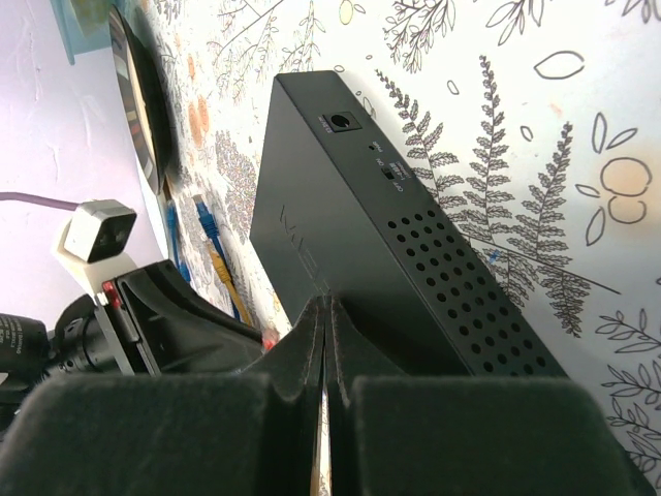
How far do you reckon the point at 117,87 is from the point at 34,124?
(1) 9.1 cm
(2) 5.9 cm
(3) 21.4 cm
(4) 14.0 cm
(4) 14.0 cm
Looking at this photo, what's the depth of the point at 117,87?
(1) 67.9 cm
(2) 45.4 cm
(1) 67.9 cm
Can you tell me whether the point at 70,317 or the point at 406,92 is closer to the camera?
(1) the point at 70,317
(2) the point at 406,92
(2) the point at 406,92
